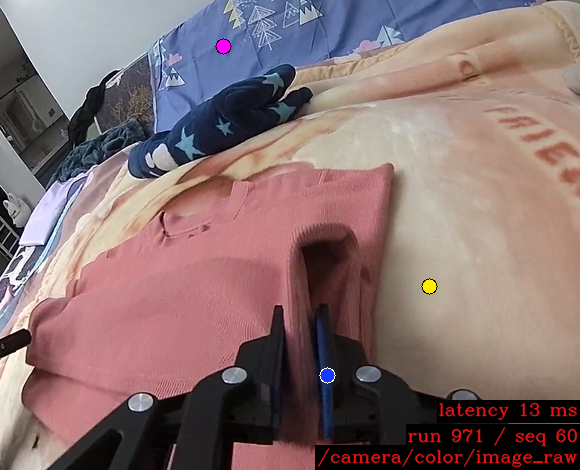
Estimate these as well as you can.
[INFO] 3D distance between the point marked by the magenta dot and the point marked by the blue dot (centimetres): 117.0
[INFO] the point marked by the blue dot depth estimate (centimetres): 7.4
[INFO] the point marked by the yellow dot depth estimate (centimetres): 13.1
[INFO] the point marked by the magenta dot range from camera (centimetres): 95.1
